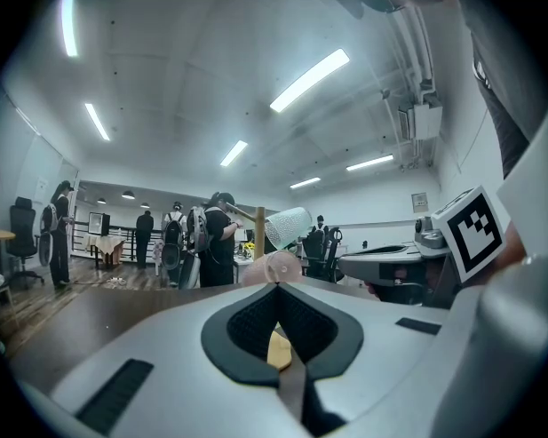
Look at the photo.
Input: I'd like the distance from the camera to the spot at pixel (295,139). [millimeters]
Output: approx. 3161 millimeters
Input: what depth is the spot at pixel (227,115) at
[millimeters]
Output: approx. 2520 millimeters
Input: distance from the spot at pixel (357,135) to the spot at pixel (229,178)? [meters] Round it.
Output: approx. 4.20 meters
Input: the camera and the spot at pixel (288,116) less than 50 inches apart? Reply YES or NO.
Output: NO
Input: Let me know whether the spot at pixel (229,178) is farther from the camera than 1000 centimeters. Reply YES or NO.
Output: NO
